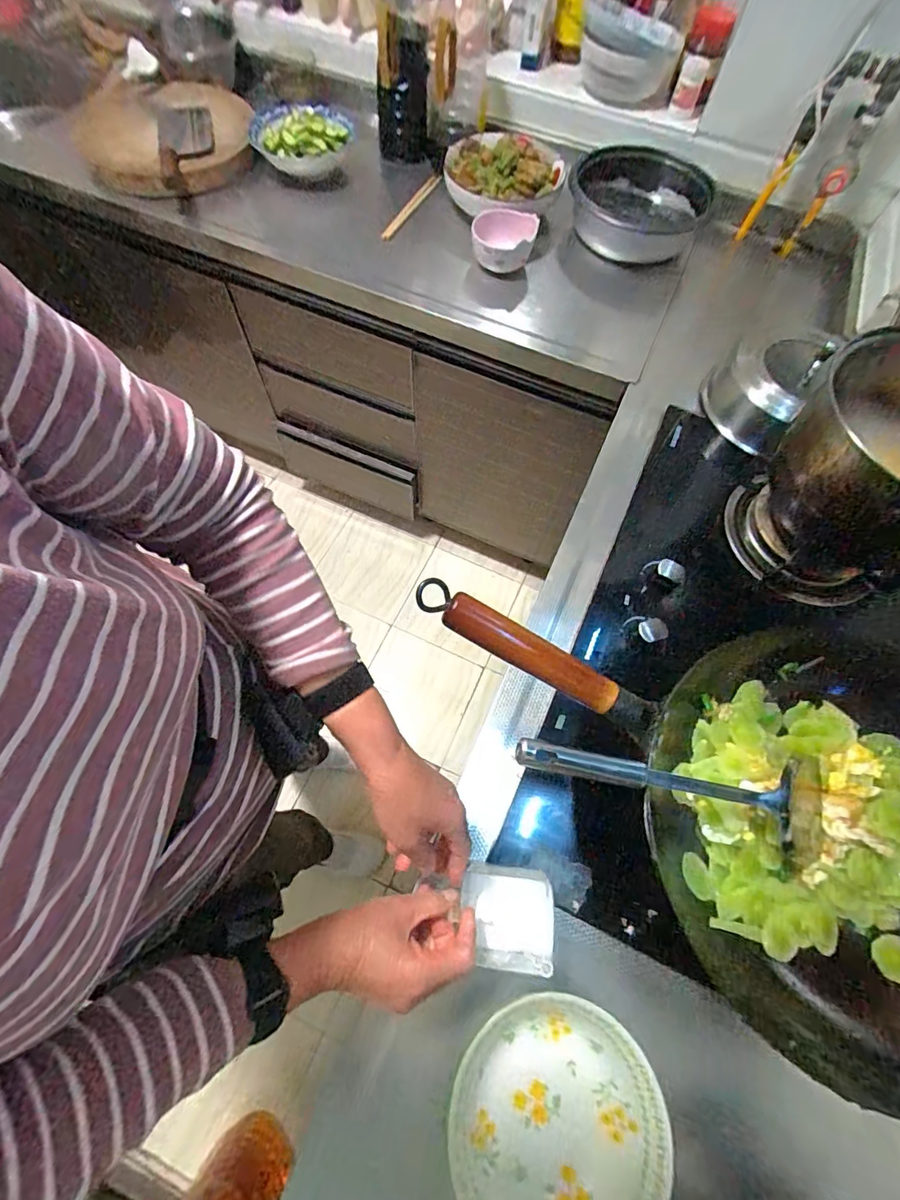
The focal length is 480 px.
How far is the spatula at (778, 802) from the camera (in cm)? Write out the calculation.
Opposite edges: (516, 761), (821, 783)
Physical size ≈ 25.1 cm
Size in pixels = √((821 - 516)² + (783 - 761)²) = 306 px
Depth = focal length × physical size / size in pixels = 480 × 25.1 / 306 = 39.4 cm
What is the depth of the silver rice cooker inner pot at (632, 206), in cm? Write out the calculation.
Opposite edges: (569, 189), (715, 189)
Physical size ≈ 28.3 cm
Size in pixels = 715 - 569 = 146 px
Depth = focal length × physical size / size in pixels = 480 × 28.3 / 146 = 93.0 cm
